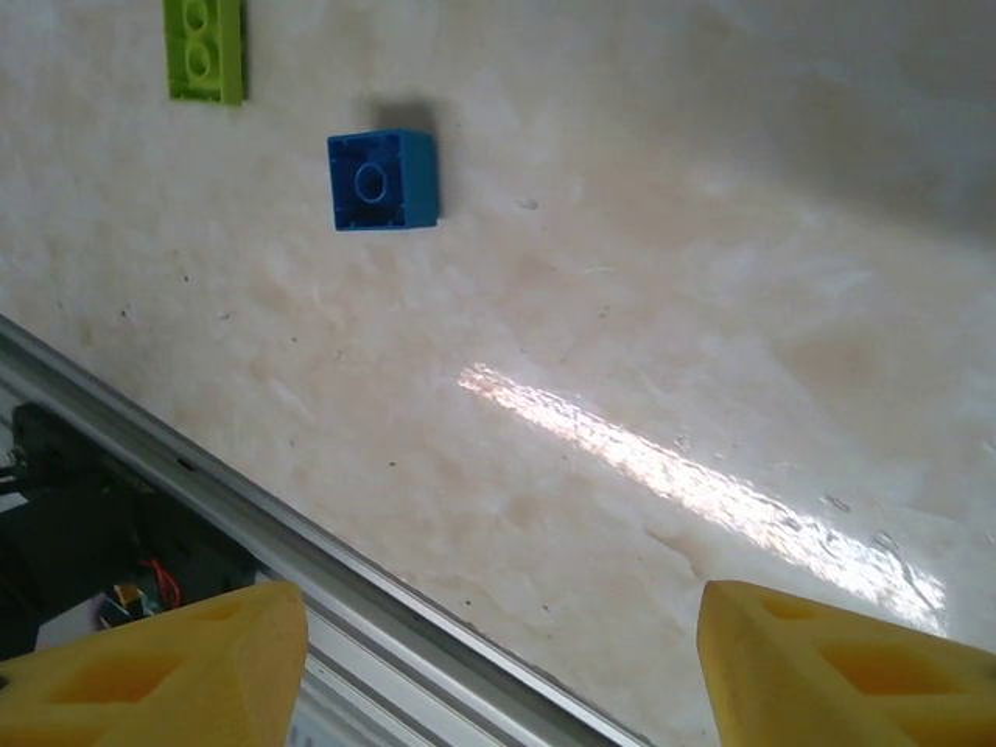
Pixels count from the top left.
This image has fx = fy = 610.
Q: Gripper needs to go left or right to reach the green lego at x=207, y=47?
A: Should be left.
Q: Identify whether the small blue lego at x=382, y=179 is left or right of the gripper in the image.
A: Left, I think.
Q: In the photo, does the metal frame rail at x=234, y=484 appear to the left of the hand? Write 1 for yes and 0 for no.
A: 1
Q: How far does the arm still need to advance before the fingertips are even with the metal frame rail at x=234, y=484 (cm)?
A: Close to 19.4 cm.
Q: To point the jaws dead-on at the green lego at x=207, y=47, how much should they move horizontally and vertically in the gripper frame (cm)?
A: You'd move 11.3 cm left and 8.7 cm up.
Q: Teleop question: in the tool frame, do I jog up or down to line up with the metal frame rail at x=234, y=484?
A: Move down.
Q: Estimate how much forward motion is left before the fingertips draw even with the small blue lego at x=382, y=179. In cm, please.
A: Around 15.3 cm to go.
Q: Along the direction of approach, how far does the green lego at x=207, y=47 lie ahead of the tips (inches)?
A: It's 7.9 in.
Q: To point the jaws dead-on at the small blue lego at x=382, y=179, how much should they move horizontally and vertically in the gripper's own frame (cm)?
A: Shift 4.0 cm left and 4.3 cm up.
